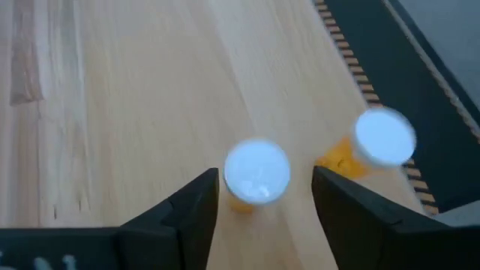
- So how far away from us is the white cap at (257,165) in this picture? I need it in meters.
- It's about 0.095 m away.
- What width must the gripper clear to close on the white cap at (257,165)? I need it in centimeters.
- Approximately 2.5 cm.
